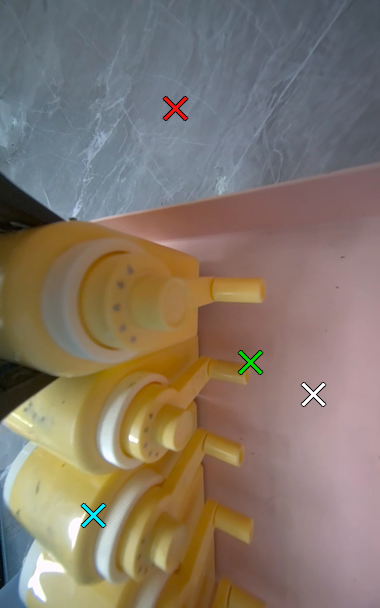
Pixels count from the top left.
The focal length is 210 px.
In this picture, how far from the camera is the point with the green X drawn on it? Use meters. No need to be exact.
It's 0.13 metres away.
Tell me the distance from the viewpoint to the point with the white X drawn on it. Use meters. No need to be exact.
It's 0.12 metres away.
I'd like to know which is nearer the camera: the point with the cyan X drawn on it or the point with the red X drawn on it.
The point with the cyan X drawn on it is the nearer one.
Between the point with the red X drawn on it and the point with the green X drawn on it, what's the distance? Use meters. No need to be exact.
It's about 0.17 metres.
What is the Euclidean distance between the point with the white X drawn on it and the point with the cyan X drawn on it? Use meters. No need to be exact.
About 0.11 metres, straight-line.
